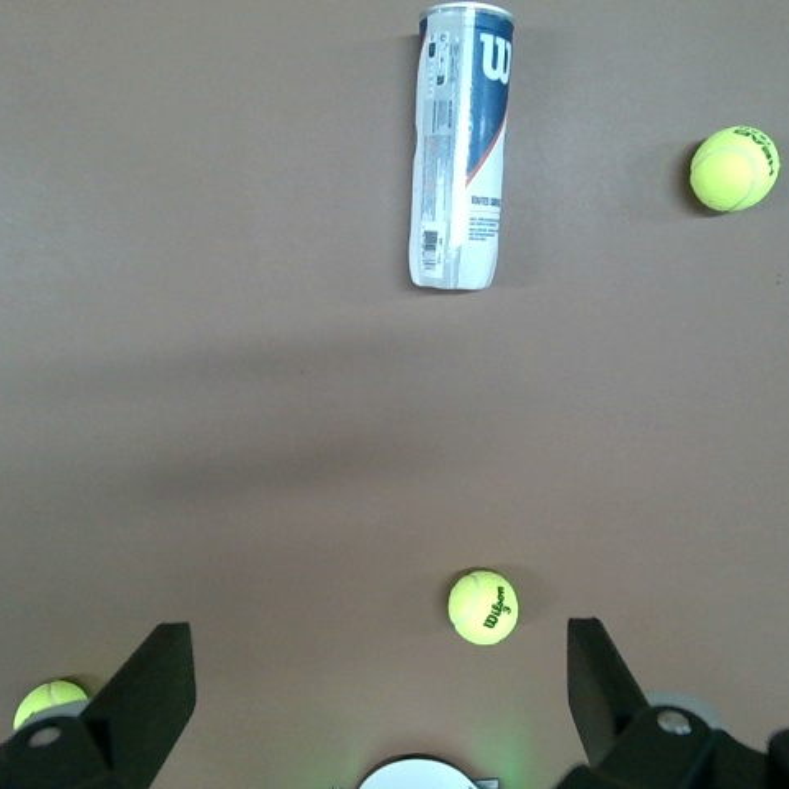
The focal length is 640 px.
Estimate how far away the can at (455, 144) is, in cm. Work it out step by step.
Physical size ~ 7.0 cm
Endpoints: (416, 142), (503, 148)
Size in pixels = sqrt((503 - 416)**2 + (148 - 142)**2) = 87 px
Depth = focal length * physical size / size in pixels = 640 * 7.0 / 87 = 51.5 cm
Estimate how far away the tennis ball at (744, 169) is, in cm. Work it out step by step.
Physical size ~ 6.8 cm
Endpoints: (691, 169), (779, 169)
Size in pixels = 779 - 691 = 88 px
Depth = focal length * physical size / size in pixels = 640 * 6.8 / 88 = 49.5 cm
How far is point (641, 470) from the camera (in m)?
0.63
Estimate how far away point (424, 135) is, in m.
0.51
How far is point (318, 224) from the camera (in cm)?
57.2
